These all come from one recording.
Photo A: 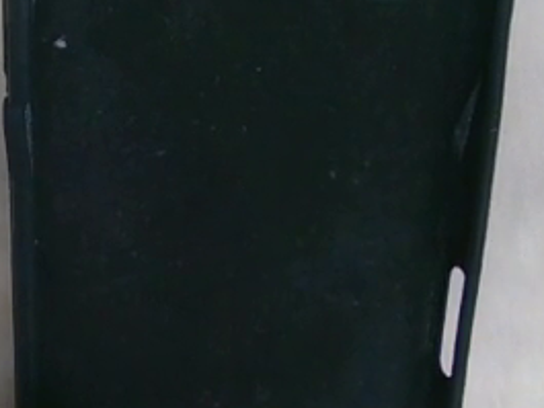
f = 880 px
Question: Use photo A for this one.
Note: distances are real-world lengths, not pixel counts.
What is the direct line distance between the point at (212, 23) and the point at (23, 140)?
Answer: 0.034 m

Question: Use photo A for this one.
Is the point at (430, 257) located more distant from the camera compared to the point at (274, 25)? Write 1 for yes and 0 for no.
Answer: 1

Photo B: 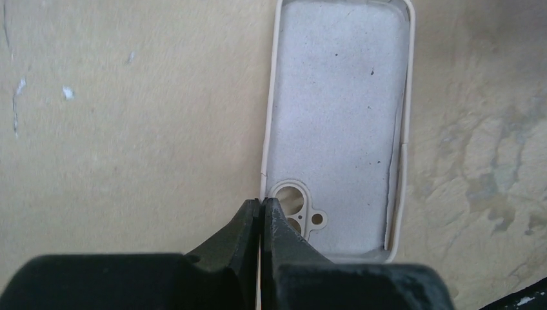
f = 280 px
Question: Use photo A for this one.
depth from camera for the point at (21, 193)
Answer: 0.135 m

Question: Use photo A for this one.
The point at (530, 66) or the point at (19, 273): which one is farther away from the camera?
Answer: The point at (530, 66)

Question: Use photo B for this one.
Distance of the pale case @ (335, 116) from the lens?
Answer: 0.166 m

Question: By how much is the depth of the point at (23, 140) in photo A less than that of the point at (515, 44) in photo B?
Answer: 0.047 m

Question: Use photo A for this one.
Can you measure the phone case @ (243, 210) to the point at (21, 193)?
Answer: 0.038 m

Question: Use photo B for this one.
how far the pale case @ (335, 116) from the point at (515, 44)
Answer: 0.131 m

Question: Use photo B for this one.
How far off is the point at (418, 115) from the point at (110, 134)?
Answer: 0.183 m

